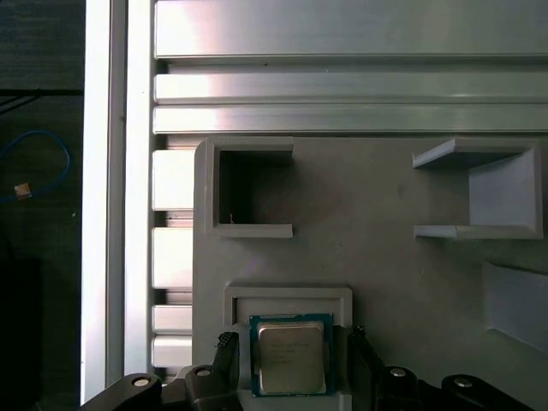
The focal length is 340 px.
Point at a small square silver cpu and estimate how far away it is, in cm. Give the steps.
Position in the image: (292, 357)
Edges: (258, 358), (324, 357)
Span in pixels = sqrt((324 - 258)**2 + (358 - 357)**2) = 66 px
Actual span ~ 3.0 cm
Distance = focal length * actual span / span in pixels = 340 * 3.0 / 66 = 15.5 cm
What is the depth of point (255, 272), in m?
0.17
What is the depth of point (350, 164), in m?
0.17
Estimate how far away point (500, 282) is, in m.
0.15
